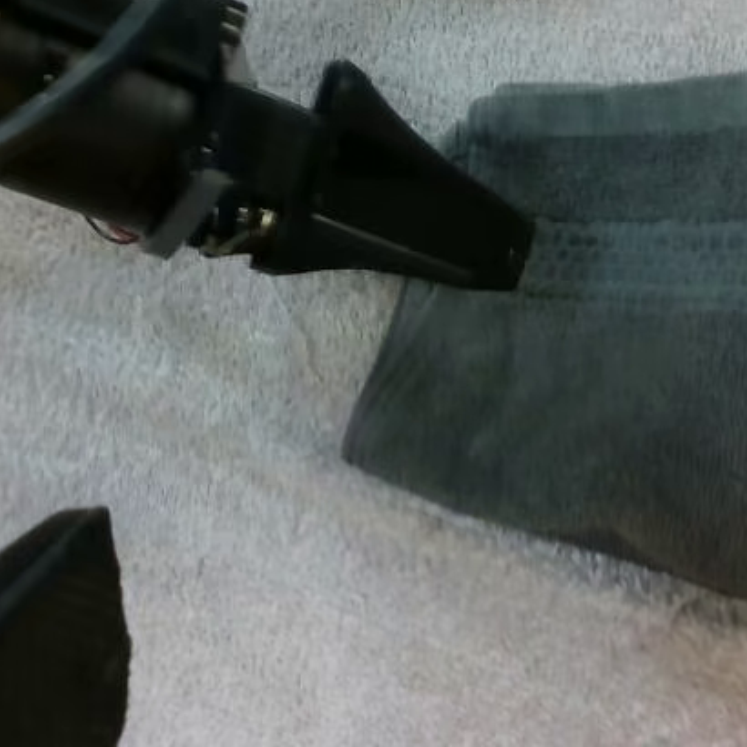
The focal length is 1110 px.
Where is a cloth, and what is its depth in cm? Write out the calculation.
Position in the image: (649, 409)
Edge pixels: (574, 541), (686, 83)
Span in the image = sqrt((686 - 574)^2 + (541 - 83)^2) = 471 px
Physical span ≈ 15.2 cm
Depth = focal length * physical span / span in the image = 1110 * 15.2 / 471 = 35.8 cm
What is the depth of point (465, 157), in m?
0.391
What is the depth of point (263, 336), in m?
0.408
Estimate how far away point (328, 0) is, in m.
0.439
